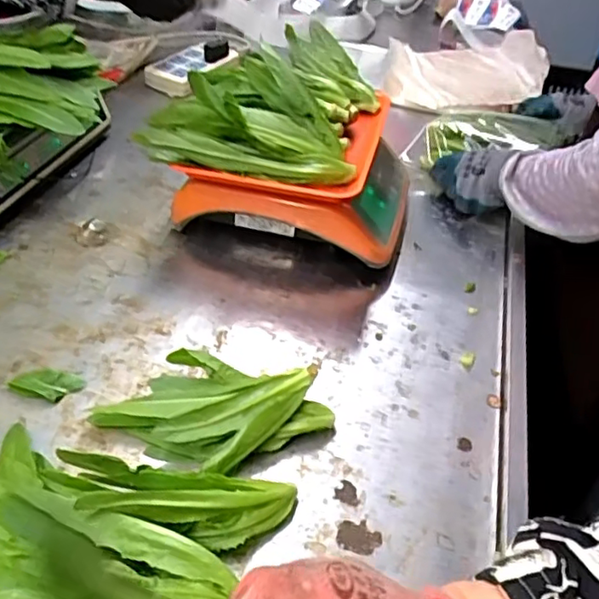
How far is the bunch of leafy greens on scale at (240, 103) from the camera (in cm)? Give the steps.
Opposite edges: (156, 112), (375, 112)
Actual size ≈ 27.5 cm
Apparent size = 375 - 156 = 219 px
Focal length ≈ 600 px
Distance from the camera = focal length × actual size / apparent size = 600 × 27.5 / 219 = 75.3 cm
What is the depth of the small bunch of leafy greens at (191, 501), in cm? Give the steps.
Opposite edges: (56, 456), (296, 492)
Actual size ≈ 19.5 cm
Apparent size = √((296 - 56)² + (492 - 456)²) = 243 px
Distance from the camera = focal length × actual size / apparent size = 600 × 19.5 / 243 = 48.1 cm
